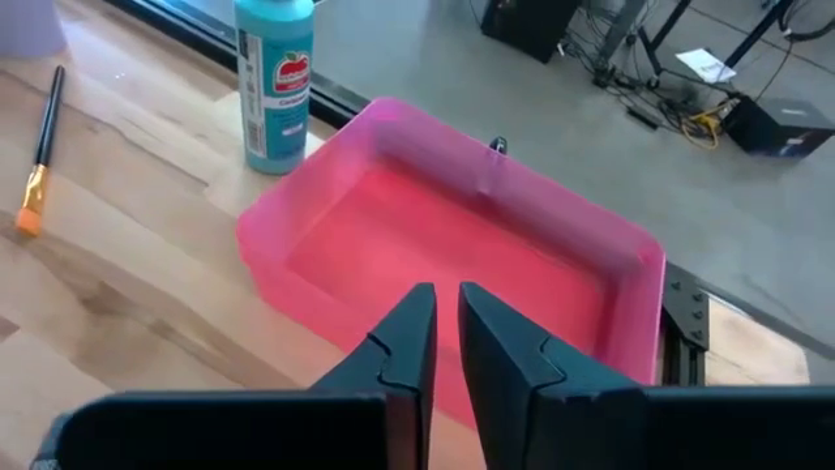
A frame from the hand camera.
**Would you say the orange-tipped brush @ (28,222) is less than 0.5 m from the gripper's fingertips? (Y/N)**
Y.

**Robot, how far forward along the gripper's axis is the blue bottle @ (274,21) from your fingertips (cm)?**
18.8 cm.

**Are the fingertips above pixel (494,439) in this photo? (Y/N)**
Y.

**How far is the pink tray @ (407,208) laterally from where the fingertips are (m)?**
0.017 m left.

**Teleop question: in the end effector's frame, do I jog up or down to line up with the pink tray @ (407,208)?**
Down.

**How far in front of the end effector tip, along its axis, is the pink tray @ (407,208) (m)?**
0.255 m.

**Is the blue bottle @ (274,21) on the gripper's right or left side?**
Left.

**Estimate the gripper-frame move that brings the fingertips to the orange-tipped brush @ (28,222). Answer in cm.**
26.2 cm left, 3.5 cm down, 16.0 cm forward.

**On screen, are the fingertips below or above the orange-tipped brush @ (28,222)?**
Below.

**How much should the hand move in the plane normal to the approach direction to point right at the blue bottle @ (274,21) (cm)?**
9.6 cm left, 8.4 cm up.

